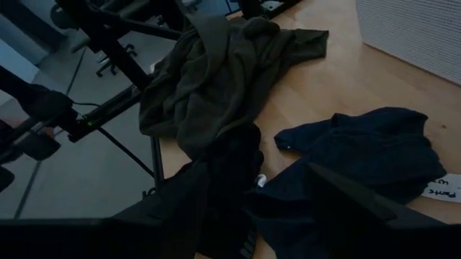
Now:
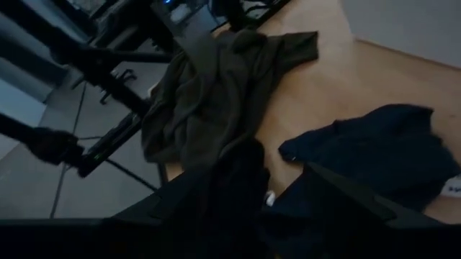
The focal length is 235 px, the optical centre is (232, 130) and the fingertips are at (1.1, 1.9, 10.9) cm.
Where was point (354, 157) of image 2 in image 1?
[349, 149]
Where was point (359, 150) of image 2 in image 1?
[354, 143]
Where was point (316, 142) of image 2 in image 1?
[313, 134]
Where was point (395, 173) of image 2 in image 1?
[384, 168]
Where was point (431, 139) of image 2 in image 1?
[422, 142]
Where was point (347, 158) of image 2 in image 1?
[342, 149]
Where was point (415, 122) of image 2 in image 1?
[410, 125]
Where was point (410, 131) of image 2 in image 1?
[404, 132]
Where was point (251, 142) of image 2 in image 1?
[250, 126]
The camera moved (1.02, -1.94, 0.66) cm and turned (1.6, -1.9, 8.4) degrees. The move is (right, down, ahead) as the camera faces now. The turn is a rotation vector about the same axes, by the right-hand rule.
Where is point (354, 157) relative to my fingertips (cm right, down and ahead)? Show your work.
Same point in image 1: (349, 149)
Lens distortion: small
Without the rotation = (349, 149) rotated by (-1.6, 1.9, -8.4) degrees = (361, 138)
Shift in y = 138 − 157 = -19 px
Pixels from centre = 138 − 130 = 8 px
Depth = (focal length × move down − pixels from centre × move ahead) ÷ shift = (235 × (-1.94) − 8 × 0.66) ÷ (-19) = (-455.9 − 5.28) ÷ (-19) = -461.18 ÷ (-19) = 24.3 cm
Right of the camera ≈ 12.8 cm
Down from the camera ≈ 2.7 cm
From the fingertips = (right, down, depth) − fingertips = (12.8, 2.7, 24.3) − (1.1, 1.9, 10.9) = (11.7, 0.8, 13.4) cm
Between the fingers? no
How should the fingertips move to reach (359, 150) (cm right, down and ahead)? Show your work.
Same point in image 1: (354, 143)
Lens distortion: small
Without the rotation = (354, 143) rotated by (-1.6, 1.9, -8.4) degrees = (365, 131)
Shift in y = 131 − 150 = -19 px
Pixels from centre = 131 − 130 = 1 px
Depth = (focal length × move down − pixels from centre × move ahead) ÷ shift = (235 × (-1.94) − 1 × 0.66) ÷ (-19) = (-455.9 − 0.66) ÷ (-19) = -456.56 ÷ (-19) = 24.0 cm
Right of the camera ≈ 13.1 cm
Down from the camera ≈ 2.1 cm
From the fingertips = (right, down, depth) − fingertips = (13.1, 2.1, 24.0) − (1.1, 1.9, 10.9) = (12.0, 0.2, 13.1) cm
Between the fingers? no
